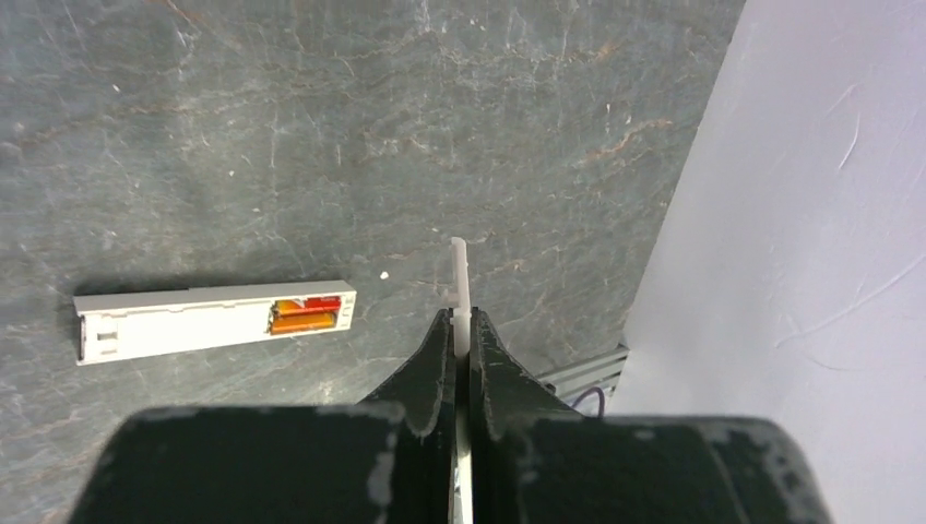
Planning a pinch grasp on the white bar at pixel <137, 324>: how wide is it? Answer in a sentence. The estimated width of the white bar at pixel <137, 324> is 0.033 m.
